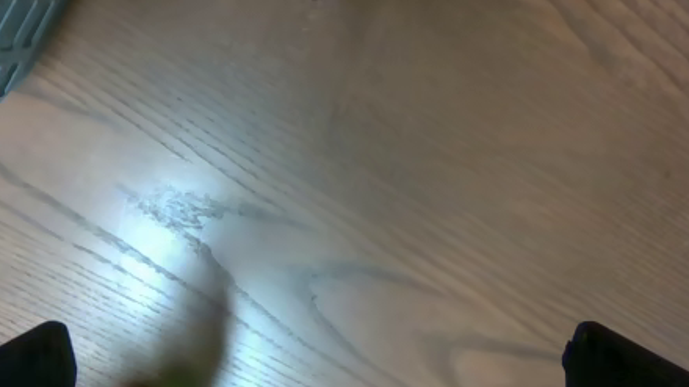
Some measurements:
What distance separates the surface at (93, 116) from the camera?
approximately 307 mm
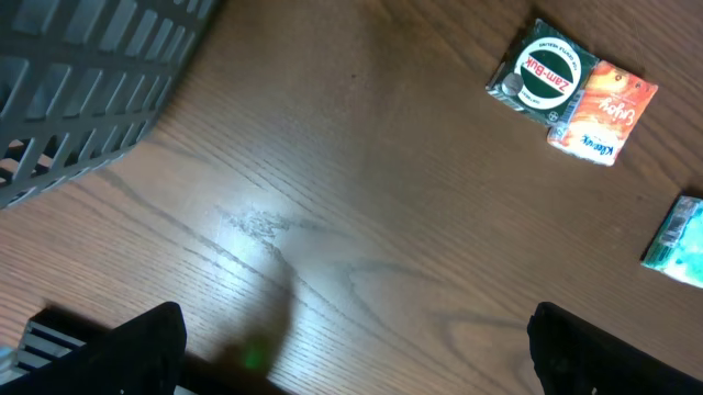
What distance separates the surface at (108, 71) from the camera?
approximately 183 mm
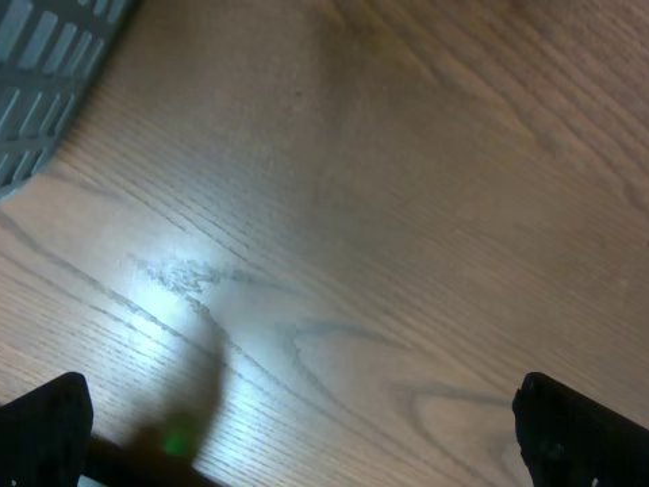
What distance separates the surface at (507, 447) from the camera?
approximately 387 mm
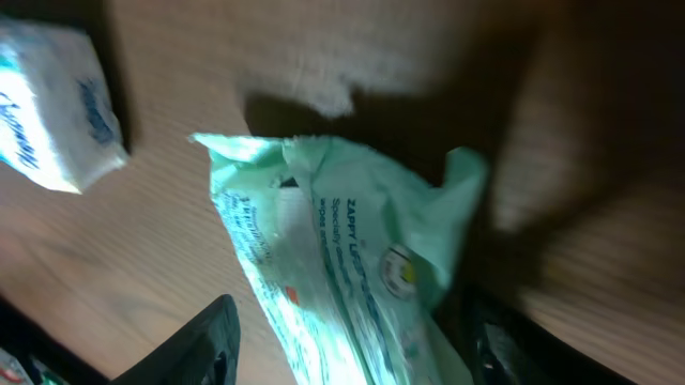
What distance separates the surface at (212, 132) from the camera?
approximately 116 mm
